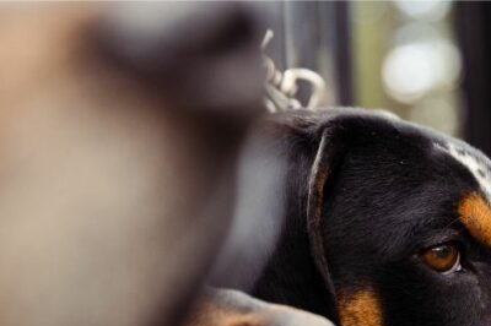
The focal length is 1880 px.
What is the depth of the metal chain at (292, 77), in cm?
88.3
